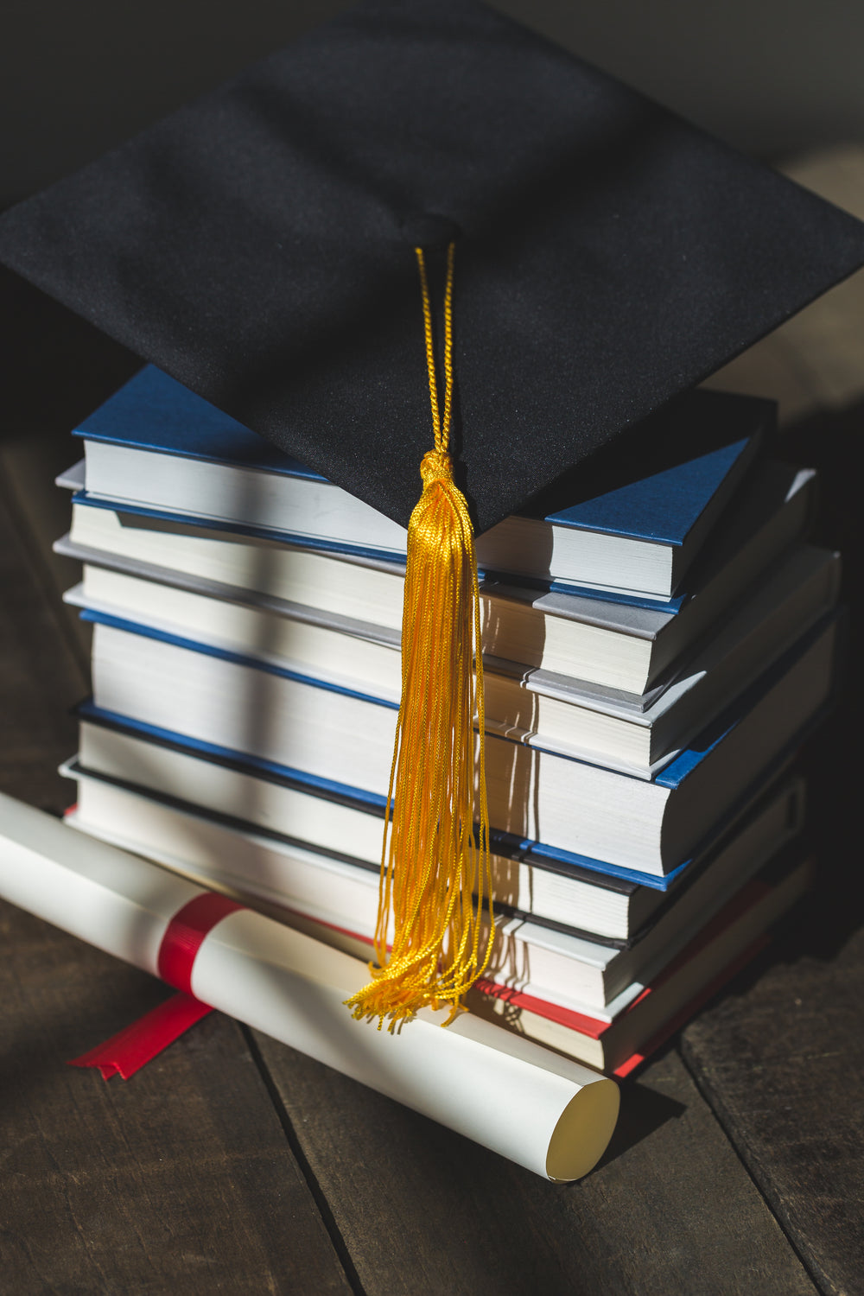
* **the red ribbon seen at 174,1007 measured width:** 1.8 centimetres
* **distance from camera to the blue hardcover book seen at 516,772:** 54.7 centimetres
* **the book seen at 511,684 z distance from camera:** 53.8 centimetres
